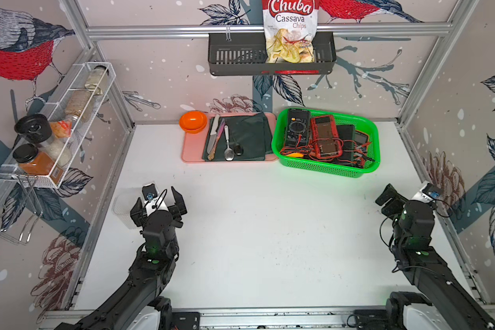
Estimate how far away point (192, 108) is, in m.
1.230
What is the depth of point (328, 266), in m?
0.855
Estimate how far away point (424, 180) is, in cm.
108.1
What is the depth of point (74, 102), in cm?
78.7
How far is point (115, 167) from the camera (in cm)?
115.0
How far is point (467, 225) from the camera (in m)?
0.919
